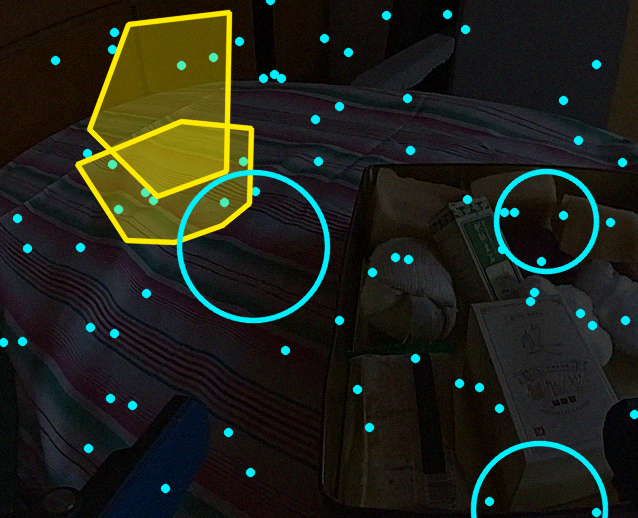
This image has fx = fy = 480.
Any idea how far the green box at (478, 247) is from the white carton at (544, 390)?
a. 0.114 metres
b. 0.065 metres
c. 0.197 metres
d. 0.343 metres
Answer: a.
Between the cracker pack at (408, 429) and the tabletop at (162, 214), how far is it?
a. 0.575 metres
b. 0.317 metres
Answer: b.
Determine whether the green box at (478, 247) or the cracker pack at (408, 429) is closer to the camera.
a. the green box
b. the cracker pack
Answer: b.
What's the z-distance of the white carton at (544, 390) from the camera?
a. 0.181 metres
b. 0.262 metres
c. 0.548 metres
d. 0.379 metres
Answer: a.
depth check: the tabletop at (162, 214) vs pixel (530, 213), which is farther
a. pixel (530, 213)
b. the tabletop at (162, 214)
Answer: b.
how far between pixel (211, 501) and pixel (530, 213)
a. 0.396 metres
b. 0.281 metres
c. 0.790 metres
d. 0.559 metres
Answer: b.
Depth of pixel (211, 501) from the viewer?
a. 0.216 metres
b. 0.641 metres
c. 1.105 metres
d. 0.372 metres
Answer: a.
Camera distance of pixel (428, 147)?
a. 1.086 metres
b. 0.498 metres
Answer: b.
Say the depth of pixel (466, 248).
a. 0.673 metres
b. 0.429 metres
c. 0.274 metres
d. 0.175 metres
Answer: c.
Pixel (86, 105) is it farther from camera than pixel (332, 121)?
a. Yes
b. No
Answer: a.
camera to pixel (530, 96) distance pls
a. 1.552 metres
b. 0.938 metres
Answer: b.
